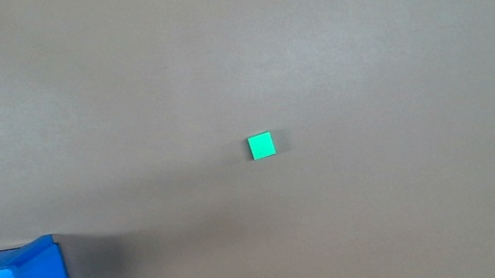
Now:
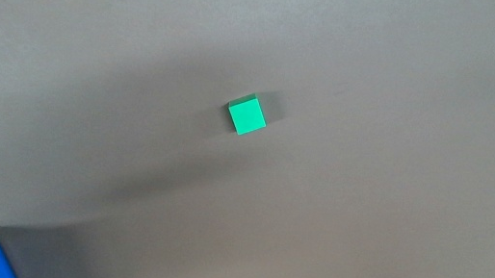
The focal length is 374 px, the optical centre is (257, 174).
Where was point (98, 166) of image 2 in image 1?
[146, 186]
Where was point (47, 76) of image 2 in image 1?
[117, 116]
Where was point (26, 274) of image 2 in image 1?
out of view
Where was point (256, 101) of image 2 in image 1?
[268, 134]
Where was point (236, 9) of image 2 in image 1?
[255, 70]
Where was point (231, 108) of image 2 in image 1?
[249, 139]
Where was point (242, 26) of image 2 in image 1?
[259, 82]
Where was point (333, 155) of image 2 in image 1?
[330, 180]
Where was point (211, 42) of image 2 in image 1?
[236, 93]
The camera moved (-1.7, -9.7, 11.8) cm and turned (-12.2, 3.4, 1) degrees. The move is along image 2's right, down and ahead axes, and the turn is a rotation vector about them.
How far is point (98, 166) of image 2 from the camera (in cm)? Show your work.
Same point in image 1: (146, 186)
Lens distortion: small
Without the rotation = (146, 186) rotated by (12.2, -3.4, -1) degrees = (119, 107)
Parallax in y = 107 − 166 = -59 px
Pixels from centre = 107 − 174 = -67 px
Depth = (focal length × move down − pixels from centre × move ahead) / parallax = (374 × (-9.7) − (-67) × 11.8) / (-59) = (-3627.8 − (-790.6)) / (-59) = -2837.2 / (-59) = 48.1 cm
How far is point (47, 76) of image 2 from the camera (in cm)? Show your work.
Same point in image 1: (117, 116)
Lens distortion: small
Without the rotation = (117, 116) rotated by (12.2, -3.4, -1) degrees = (80, 31)
Parallax in y = 31 − 76 = -45 px
Pixels from centre = 31 − 174 = -143 px
Depth = (focal length × move down − pixels from centre × move ahead) / parallax = (374 × (-9.7) − (-143) × 11.8) / (-45) = (-3627.8 − (-1687.4)) / (-45) = -1940.4 / (-45) = 43.1 cm
